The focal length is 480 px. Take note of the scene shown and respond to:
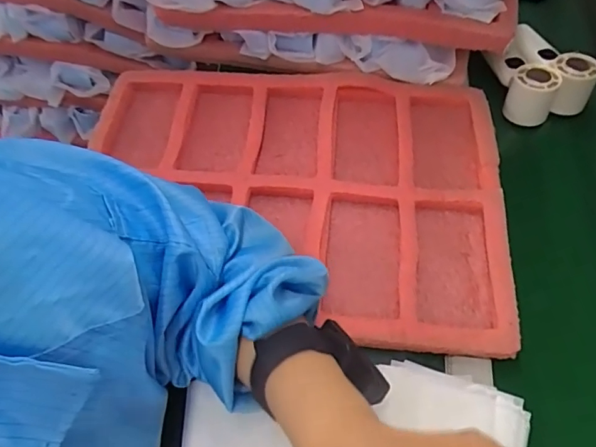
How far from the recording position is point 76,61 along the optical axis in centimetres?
71.2

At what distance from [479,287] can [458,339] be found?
7.3 centimetres

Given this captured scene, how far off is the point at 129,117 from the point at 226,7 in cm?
18.3

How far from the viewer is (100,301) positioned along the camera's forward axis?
9.53 inches

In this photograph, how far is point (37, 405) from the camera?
0.691ft

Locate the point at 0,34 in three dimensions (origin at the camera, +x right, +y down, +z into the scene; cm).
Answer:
(-42.9, -27.2, 67.7)

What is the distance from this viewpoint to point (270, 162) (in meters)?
0.560

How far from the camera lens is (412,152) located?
542 mm

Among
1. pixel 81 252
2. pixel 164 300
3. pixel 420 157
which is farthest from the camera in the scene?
pixel 420 157

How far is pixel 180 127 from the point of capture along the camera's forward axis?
0.596 m

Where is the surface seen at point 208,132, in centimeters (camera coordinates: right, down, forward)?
(-11.2, -11.4, 59.2)

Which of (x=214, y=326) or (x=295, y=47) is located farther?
(x=295, y=47)

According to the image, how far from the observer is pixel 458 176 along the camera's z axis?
0.523 meters

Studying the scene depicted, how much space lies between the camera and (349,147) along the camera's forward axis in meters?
0.560

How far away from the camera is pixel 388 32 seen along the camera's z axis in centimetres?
56.2

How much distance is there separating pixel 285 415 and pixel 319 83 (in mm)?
427

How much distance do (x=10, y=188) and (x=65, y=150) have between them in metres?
0.093

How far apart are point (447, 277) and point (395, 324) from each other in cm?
8.2

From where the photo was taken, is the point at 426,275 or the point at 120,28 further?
the point at 120,28

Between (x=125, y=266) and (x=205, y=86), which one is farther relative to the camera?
(x=205, y=86)

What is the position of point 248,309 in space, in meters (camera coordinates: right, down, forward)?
(-0.034, 0.058, 0.326)

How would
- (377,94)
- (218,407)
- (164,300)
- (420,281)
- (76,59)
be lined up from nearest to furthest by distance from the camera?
(164,300) → (218,407) → (420,281) → (377,94) → (76,59)

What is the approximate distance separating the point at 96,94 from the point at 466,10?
0.548 m
